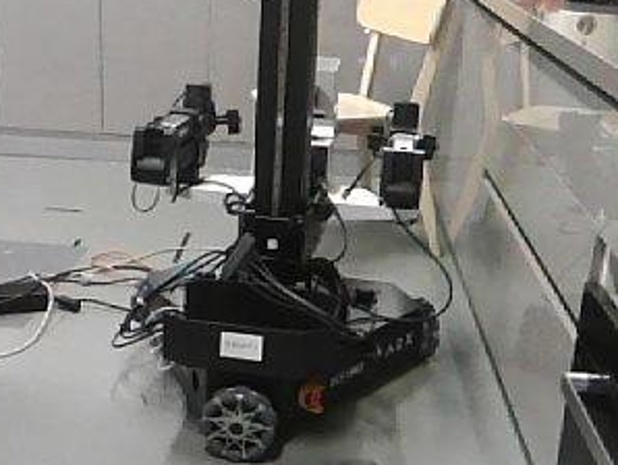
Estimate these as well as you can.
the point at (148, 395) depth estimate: 2.2 m
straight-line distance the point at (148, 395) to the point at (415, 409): 0.6 m
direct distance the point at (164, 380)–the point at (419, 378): 0.6 m
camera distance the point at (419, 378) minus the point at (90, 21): -1.6 m
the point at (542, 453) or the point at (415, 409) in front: The point at (542, 453)
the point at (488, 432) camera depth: 2.1 m
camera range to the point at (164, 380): 2.2 m
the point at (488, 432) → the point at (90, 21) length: 2.5 m
